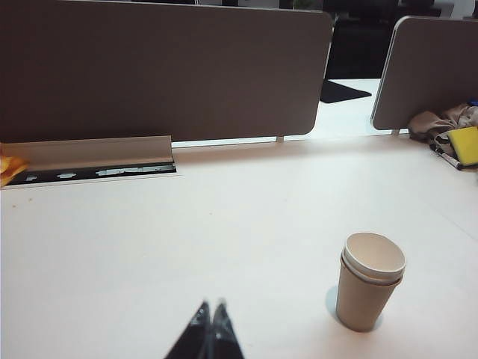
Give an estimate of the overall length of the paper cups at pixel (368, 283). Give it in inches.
Roughly 5.2in.

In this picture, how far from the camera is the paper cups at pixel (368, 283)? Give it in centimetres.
Roughly 40.4cm.

